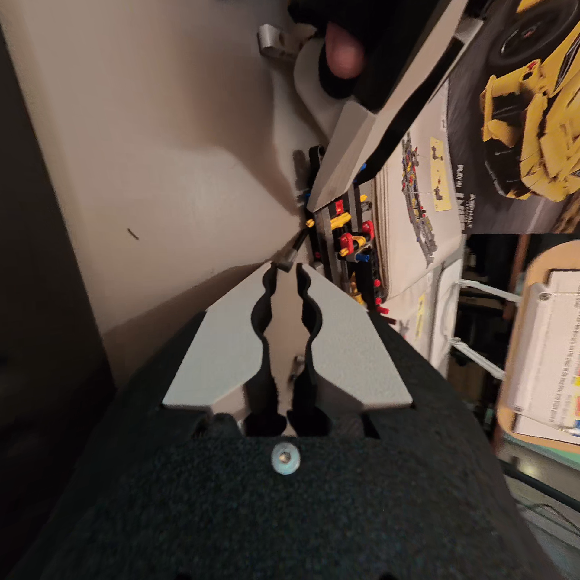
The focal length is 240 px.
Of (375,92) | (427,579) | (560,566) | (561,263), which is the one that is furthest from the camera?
(560,566)

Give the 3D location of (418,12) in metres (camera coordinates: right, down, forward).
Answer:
(0.041, -0.087, 0.077)

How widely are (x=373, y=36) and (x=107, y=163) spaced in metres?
0.11

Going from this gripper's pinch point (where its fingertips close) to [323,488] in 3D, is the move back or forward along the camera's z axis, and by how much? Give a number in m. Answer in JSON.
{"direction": "back", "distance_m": 0.107}

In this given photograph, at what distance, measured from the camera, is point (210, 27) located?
10.6cm

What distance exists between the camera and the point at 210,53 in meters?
0.11

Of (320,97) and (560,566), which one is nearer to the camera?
(320,97)

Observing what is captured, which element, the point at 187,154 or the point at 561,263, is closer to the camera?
the point at 187,154

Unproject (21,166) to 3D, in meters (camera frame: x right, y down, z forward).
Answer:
(-0.075, -0.035, 0.068)

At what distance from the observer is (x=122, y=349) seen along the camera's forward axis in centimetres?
10.3

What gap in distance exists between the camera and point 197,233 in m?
0.12

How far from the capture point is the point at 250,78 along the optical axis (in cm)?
12.3

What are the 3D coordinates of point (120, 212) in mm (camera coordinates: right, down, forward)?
(-66, -30, 95)

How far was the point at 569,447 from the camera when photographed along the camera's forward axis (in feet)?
1.30

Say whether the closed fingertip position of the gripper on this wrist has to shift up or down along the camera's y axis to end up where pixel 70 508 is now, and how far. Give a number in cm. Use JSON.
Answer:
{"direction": "down", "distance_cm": 5.6}

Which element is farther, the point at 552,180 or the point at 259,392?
the point at 552,180

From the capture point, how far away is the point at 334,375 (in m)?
0.07

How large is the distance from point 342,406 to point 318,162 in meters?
0.14

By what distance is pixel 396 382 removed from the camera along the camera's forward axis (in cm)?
6.9

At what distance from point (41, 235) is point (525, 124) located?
17.67 inches

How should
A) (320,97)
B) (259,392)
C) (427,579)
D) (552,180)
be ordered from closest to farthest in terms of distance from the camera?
(427,579)
(259,392)
(320,97)
(552,180)

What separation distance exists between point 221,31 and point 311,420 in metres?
0.24

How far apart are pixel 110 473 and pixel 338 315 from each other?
0.250 feet

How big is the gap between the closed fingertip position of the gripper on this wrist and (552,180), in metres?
0.37

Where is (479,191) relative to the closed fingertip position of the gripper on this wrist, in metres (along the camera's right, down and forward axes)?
(0.268, -0.123, 0.191)

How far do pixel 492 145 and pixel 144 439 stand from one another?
0.45 m

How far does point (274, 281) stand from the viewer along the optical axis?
4.96 inches
